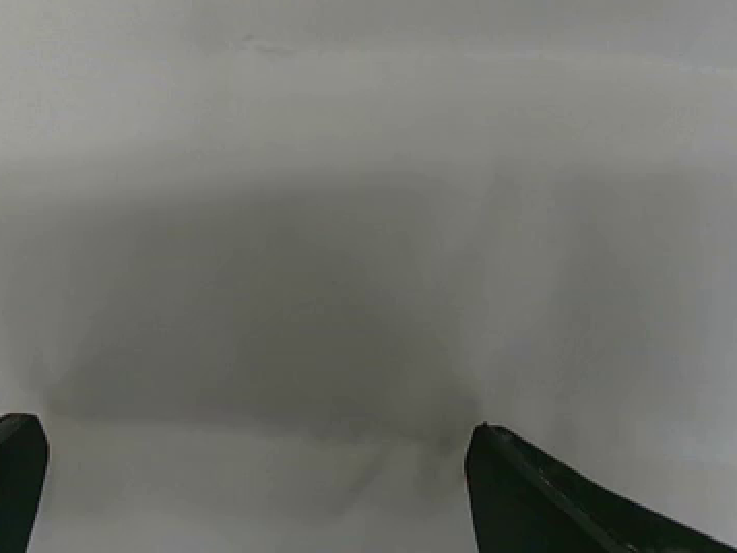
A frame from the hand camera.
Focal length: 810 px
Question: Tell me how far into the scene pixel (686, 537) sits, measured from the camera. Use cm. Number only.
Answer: 9.4

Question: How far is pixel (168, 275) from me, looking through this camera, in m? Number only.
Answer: 0.143

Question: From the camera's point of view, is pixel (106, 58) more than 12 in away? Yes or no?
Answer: no

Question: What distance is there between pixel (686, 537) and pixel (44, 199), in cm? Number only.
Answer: 11.1

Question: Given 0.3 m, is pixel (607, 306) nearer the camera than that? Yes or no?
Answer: yes

